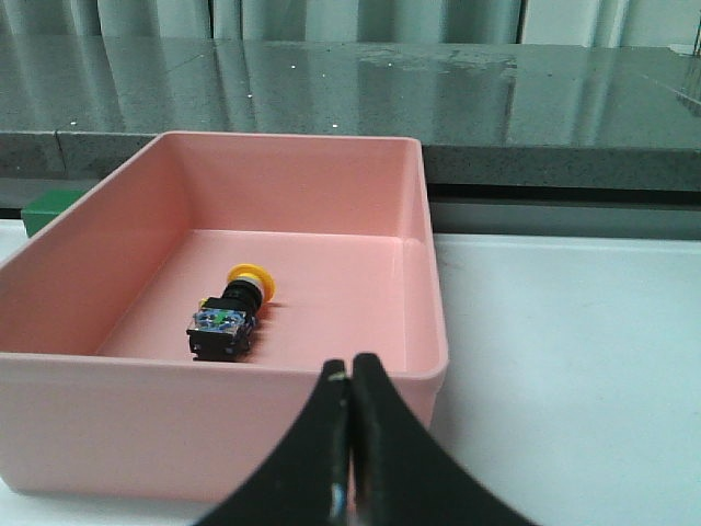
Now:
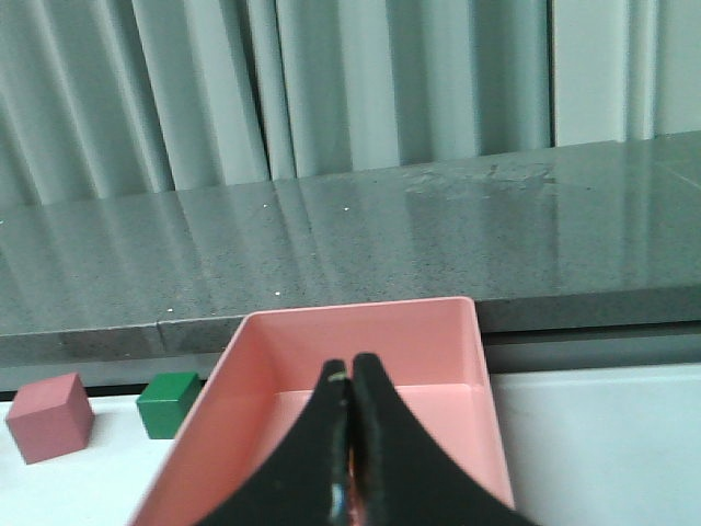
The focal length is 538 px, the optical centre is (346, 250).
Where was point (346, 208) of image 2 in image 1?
[293, 66]
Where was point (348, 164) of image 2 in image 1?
[301, 36]
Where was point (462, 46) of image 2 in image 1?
out of view
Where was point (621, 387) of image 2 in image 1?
[556, 251]
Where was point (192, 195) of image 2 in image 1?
[119, 41]
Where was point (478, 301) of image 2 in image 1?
[425, 146]
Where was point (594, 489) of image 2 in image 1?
[517, 330]
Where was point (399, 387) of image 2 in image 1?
[327, 234]
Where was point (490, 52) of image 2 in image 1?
out of view
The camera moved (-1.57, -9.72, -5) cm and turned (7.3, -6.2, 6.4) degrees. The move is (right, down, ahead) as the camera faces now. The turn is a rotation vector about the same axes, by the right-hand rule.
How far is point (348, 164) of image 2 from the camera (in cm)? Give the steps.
Same point in image 1: (301, 36)
Lens distortion: small
Corrected for the turn = (301, 36) rotated by (-7.3, 6.2, -6.4) degrees = (341, 116)
Disparity in y = 116 - 164 = -48 px
Pixels from centre = 116 - 250 = -134 px
Depth = (focal length * move down - pixels from centre * move ahead) / disparity = (538 * (-9.72) - (-134) * (-5)) / (-48) = (-5229.36 - 670) / (-48) = -5899.36 / (-48) = 122.9 cm
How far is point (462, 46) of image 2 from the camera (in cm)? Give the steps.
Same point in image 1: out of view, so can't triangulate
Depth ~ 106.2 cm
